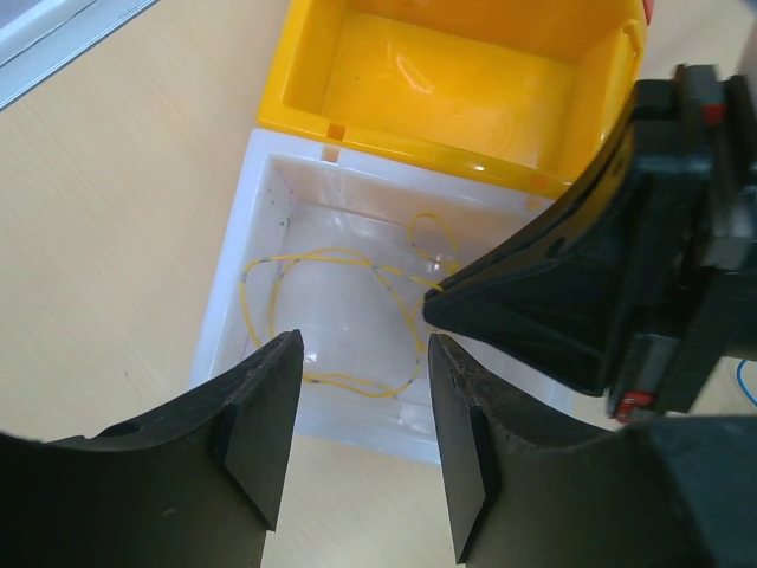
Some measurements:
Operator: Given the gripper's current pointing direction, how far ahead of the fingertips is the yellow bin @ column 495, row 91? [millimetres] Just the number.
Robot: 184
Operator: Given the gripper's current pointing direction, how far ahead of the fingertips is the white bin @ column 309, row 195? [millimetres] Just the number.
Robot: 114
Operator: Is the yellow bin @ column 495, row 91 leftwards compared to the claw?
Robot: No.
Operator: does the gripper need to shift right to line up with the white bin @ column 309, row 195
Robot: No.
